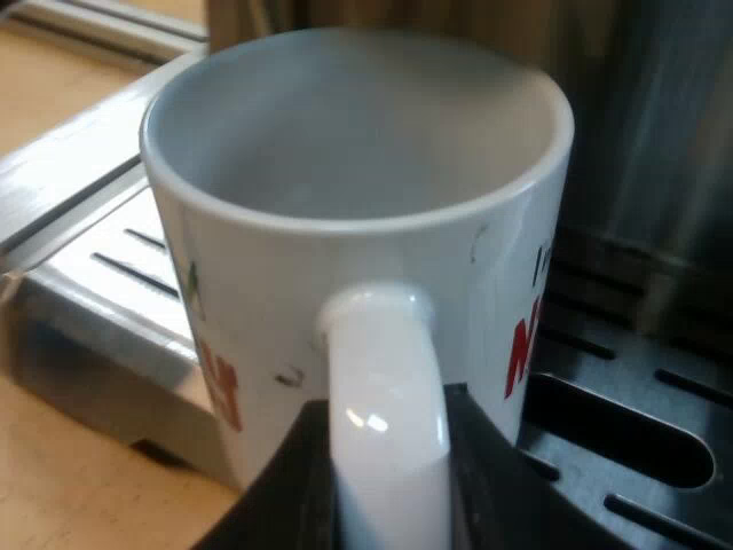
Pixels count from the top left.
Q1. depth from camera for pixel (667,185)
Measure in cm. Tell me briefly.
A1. It's 23 cm away.

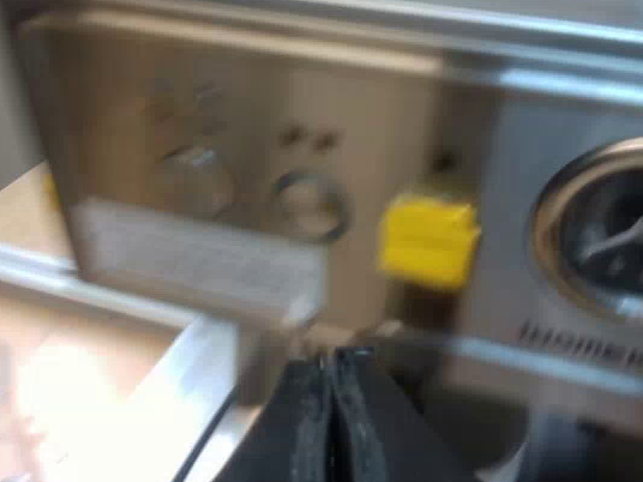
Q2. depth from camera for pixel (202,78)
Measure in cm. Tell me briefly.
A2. It's 17 cm away.

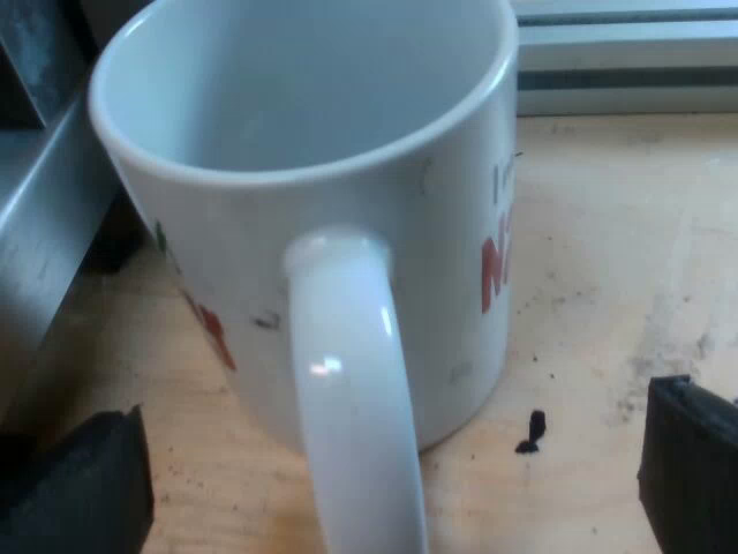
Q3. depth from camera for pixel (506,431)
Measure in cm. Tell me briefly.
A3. It's 18 cm away.

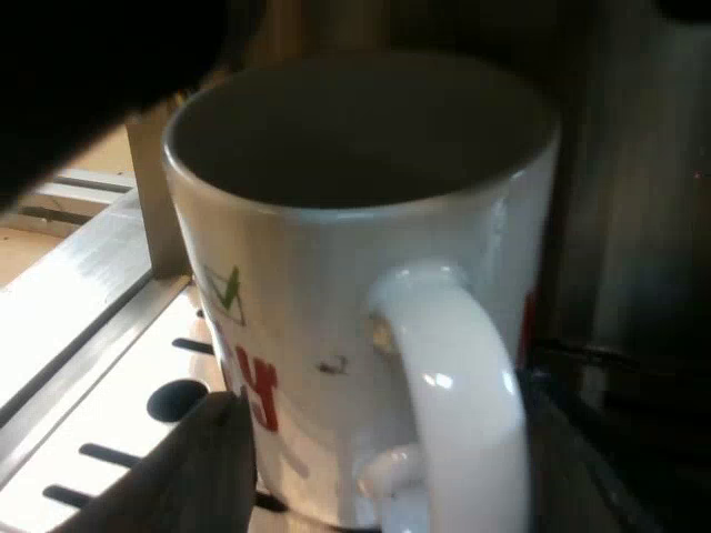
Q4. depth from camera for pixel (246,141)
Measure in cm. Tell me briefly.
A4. It's 18 cm away.

